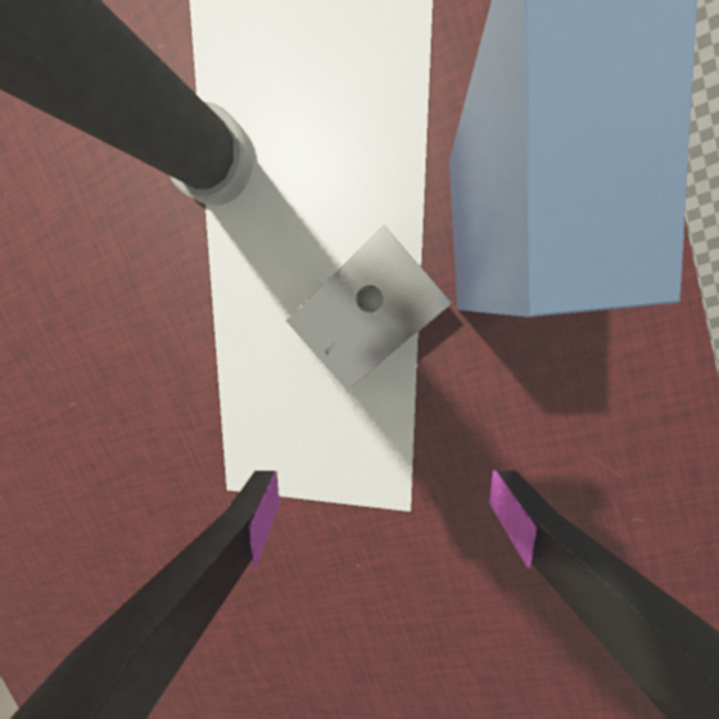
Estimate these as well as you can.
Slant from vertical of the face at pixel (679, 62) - 90 degrees
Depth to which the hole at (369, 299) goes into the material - 3.8 centimeters
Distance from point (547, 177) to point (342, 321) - 19.8 centimeters
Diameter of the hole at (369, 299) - 2.5 centimeters
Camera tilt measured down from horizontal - 76 degrees
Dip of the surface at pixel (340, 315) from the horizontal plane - 0 degrees
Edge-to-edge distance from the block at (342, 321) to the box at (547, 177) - 1.0 centimeters
